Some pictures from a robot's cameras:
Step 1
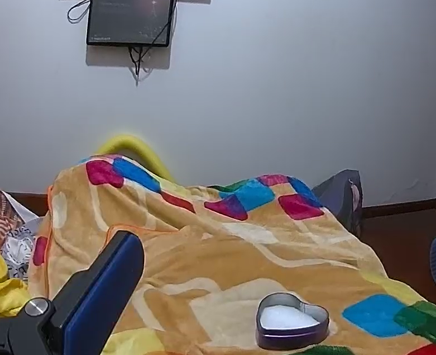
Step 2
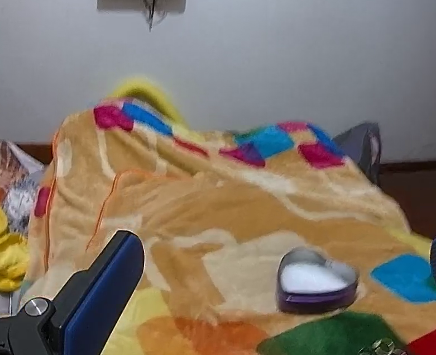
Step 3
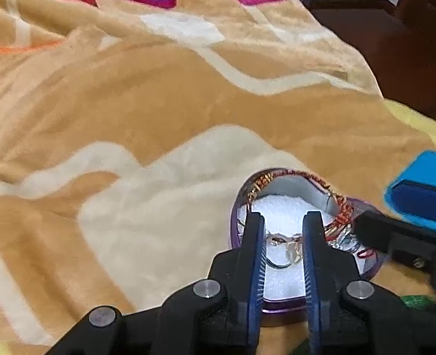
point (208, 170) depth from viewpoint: 0.26 m
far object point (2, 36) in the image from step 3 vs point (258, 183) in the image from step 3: point (2, 36) in the image from step 3
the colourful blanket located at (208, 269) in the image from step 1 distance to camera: 0.56 m
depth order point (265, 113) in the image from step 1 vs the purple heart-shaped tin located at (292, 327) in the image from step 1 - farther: point (265, 113) in the image from step 1
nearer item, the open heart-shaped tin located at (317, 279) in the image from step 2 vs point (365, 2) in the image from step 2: the open heart-shaped tin located at (317, 279) in the image from step 2
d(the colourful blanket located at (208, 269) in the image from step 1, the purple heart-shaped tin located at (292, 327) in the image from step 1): 0.19 m
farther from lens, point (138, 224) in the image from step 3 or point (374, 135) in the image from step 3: point (374, 135) in the image from step 3
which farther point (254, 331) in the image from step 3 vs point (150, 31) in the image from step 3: point (150, 31) in the image from step 3
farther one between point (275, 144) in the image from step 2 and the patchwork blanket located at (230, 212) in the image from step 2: point (275, 144) in the image from step 2
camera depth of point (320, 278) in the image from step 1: 0.55 m
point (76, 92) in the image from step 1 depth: 1.53 m
